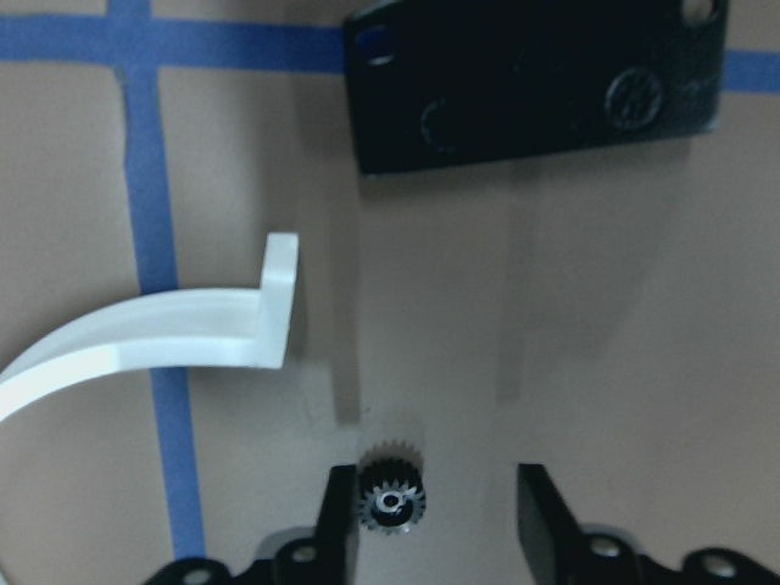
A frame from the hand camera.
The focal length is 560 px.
The small black gear at (391, 482) lies to the gripper's left.
In the gripper's forward direction, the gap from the tips to the small black gear at (391, 482) measures 13 mm.
